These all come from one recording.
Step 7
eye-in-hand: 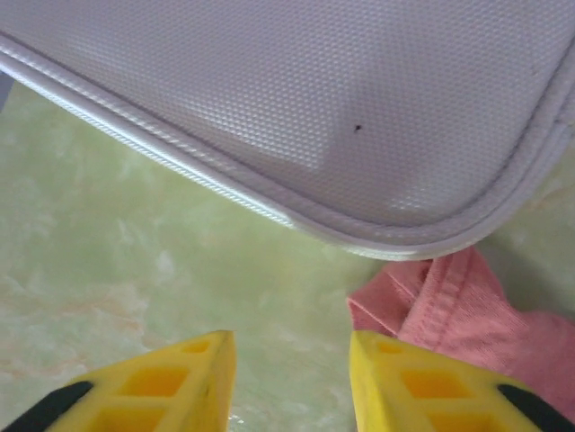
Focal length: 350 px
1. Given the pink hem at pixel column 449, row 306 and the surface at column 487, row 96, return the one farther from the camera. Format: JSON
{"estimate": "pink hem at pixel column 449, row 306"}
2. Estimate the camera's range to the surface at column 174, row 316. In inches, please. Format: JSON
{"estimate_in": 7.4}
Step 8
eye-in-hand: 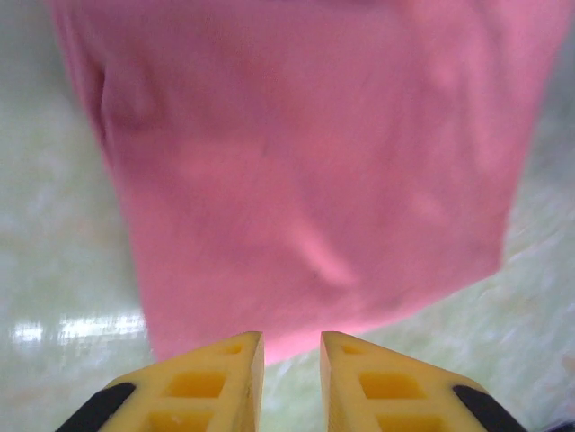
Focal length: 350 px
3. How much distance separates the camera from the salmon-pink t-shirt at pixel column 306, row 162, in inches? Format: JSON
{"estimate_in": 8.0}
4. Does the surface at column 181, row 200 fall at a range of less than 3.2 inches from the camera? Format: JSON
{"estimate": false}
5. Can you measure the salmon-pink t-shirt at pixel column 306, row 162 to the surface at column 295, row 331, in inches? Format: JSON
{"estimate_in": 4.3}
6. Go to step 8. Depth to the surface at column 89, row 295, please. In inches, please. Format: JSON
{"estimate_in": 6.6}
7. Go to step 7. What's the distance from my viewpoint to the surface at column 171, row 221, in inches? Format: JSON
{"estimate_in": 7.5}
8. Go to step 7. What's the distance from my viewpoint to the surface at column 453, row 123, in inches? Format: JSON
{"estimate_in": 3.3}
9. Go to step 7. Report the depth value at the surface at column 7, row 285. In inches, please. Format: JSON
{"estimate_in": 7.9}
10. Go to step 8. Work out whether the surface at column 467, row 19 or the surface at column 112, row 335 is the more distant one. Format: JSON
{"estimate": "surface at column 467, row 19"}
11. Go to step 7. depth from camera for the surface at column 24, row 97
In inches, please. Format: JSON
{"estimate_in": 8.1}
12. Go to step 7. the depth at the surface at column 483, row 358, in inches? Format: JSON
{"estimate_in": 5.9}
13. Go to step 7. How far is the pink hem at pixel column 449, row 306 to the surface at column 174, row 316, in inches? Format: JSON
{"estimate_in": 5.3}
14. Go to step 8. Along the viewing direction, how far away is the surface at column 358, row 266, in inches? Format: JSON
{"estimate_in": 9.4}
